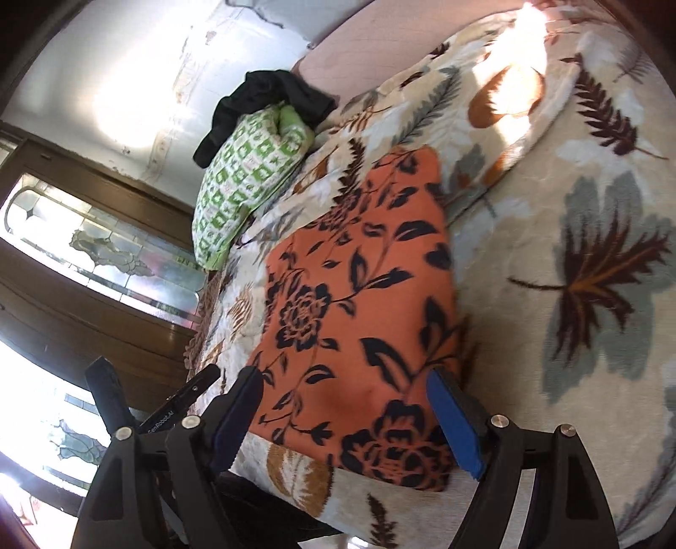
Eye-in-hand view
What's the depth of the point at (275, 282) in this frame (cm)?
about 30.6 centimetres
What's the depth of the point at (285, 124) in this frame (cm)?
about 52.7 centimetres
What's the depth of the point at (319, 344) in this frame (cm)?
about 20.9 centimetres
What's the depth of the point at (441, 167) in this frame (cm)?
about 25.2 centimetres
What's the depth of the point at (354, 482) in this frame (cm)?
about 18.3 centimetres
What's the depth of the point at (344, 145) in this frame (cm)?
about 42.5 centimetres
